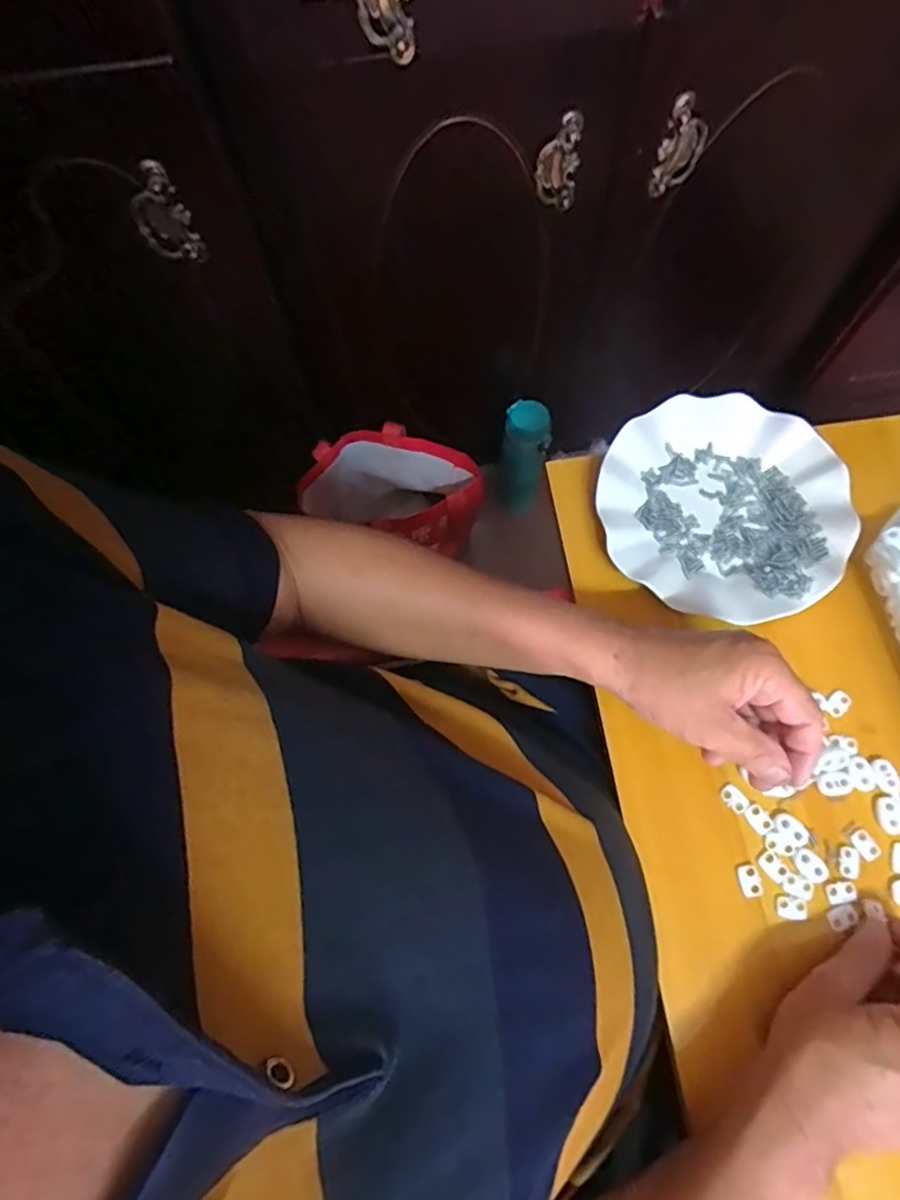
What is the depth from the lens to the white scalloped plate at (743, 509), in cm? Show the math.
Edges: (596, 512), (858, 514)
True size across the line of sight ≈ 19.9 cm
Size in the image = √((858 − 596)² + (514 − 512)²) = 262 px
Focal length ≈ 630 px
Distance = focal length × true size ÷ size in the image = 630 × 19.9 ÷ 262 = 47.9 cm
